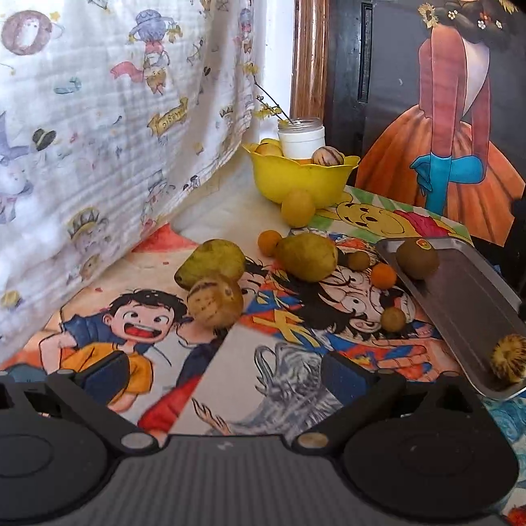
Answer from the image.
If the yellow fruit at (297, 208) were picked up and set down right beside the striped brown-yellow melon fruit at (214, 302), would it have moved mostly toward the camera or away from the camera?
=> Toward the camera.
For a loop over y counting down from height-1 in top-left-origin pixel coordinates, which is reached first, the yellow fruit at (297, 208) or the striped brown-yellow melon fruit at (214, 302)?
=> The striped brown-yellow melon fruit.
To keep a napkin apart from the brown kiwi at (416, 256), which side of the photo, right or left, should it be placed on?
=> Left.
Scanning the photo from the right edge inward, does the brown kiwi show up later than the striped brown-yellow melon fruit at (214, 302)?
=> No.
To stop the striped brown-yellow melon fruit at (214, 302) from being pushed sideways into the yellow fruit at (297, 208), which side of the striped brown-yellow melon fruit at (214, 302) should a stopper go on, left or right, as the camera sees it?
=> Right.
If the photo were flipped upside down, which of the striped brown-yellow melon fruit at (214, 302) or the yellow fruit at (297, 208) would end up nearer the top edge?
=> The striped brown-yellow melon fruit.
